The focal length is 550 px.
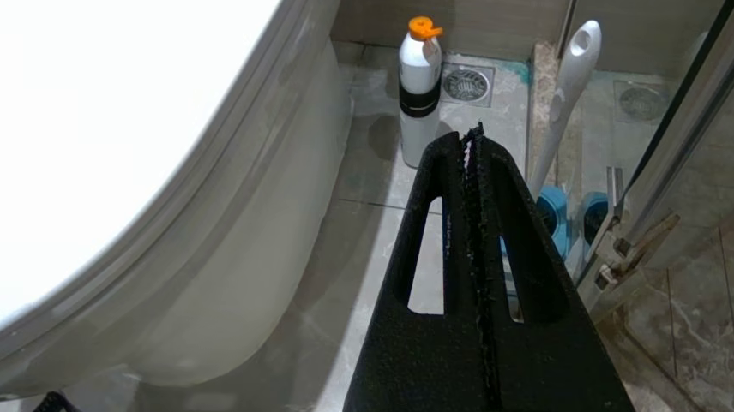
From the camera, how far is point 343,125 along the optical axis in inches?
35.44

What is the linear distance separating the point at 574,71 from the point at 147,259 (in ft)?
1.14

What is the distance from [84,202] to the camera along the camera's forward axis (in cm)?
35.7

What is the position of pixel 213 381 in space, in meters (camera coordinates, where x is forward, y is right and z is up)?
(0.722, -0.191, -0.219)

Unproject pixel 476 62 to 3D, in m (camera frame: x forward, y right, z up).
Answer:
(0.974, 0.196, 0.257)

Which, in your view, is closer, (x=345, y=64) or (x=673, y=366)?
(x=673, y=366)

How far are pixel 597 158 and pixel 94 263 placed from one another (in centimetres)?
63.1

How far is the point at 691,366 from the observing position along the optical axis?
2.118ft

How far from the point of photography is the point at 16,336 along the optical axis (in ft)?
1.06

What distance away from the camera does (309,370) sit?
71.6cm

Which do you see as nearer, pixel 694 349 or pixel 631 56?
pixel 694 349

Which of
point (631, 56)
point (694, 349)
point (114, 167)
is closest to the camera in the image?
point (114, 167)

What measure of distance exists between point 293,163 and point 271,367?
26.2cm

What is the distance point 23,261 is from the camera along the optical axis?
0.34 metres

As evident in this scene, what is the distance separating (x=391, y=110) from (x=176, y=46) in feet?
1.88

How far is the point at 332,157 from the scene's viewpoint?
84.5 centimetres

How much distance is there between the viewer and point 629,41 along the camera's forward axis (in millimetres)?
850
